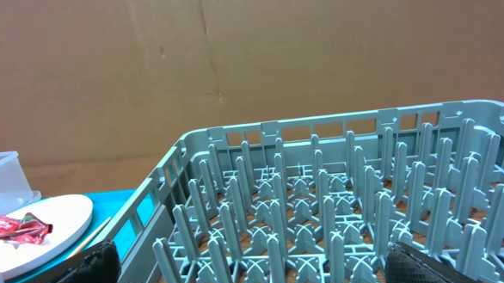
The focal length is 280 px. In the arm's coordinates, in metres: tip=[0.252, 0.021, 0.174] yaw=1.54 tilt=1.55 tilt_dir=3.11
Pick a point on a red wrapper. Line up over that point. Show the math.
Red wrapper: at (27, 230)
Going straight down, the gripper lands: below the picture
Offset right in the picture ≈ -0.336 m
Offset up in the picture ≈ 0.225 m
Picture right, in the arm's axes = (cos(yaw), sin(yaw)) = (cos(1.54), sin(1.54)) = (0.031, 1.000)
Picture up, in the arm's axes = (-sin(yaw), cos(yaw)) = (-1.000, 0.031)
Move = offset right × picture right + offset up × picture up = -0.336 × (0.031, 1.000) + 0.225 × (-1.000, 0.031) = (-0.235, -0.329) m
Target = tip + move = (0.252, 0.021) + (-0.235, -0.329) = (0.017, -0.308) m
Length of the move = √((-0.235)² + (-0.329)²) = 0.404 m
Lined up before the move (within 0.02 m)? 0.404 ≥ 0.02, so no
